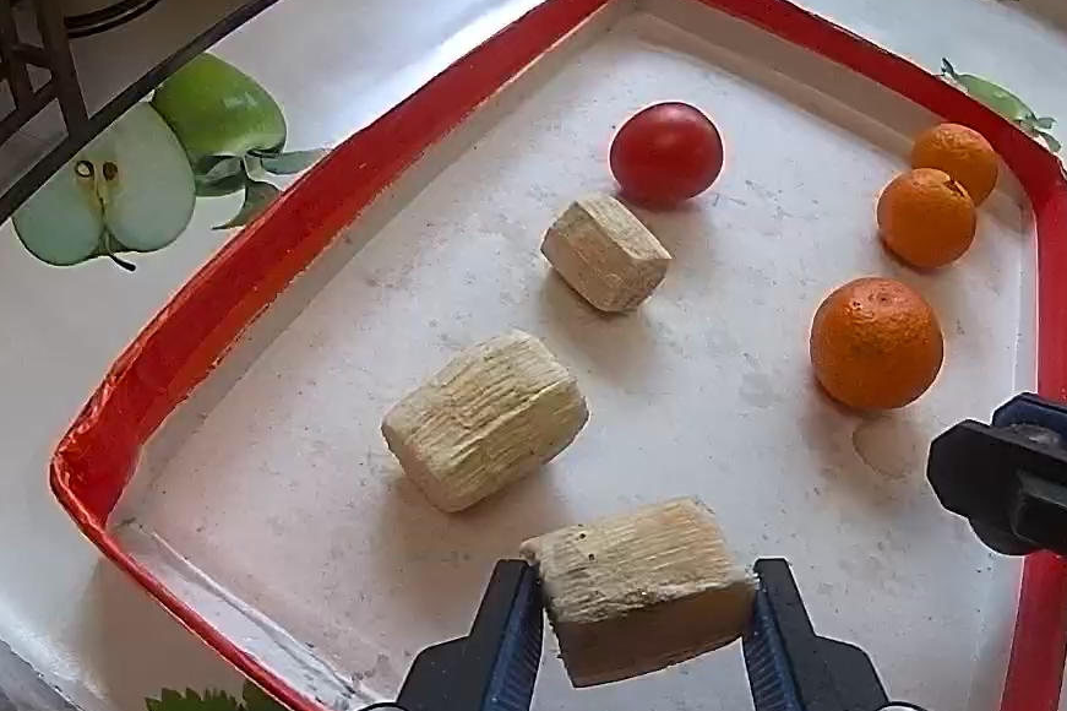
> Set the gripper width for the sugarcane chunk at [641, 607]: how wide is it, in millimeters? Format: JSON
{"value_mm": 29}
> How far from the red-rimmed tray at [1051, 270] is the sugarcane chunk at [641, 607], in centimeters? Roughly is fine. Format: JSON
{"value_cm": 22}
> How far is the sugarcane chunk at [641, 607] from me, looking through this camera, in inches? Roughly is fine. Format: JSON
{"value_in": 4}
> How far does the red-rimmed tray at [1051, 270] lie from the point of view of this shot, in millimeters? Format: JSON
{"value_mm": 247}
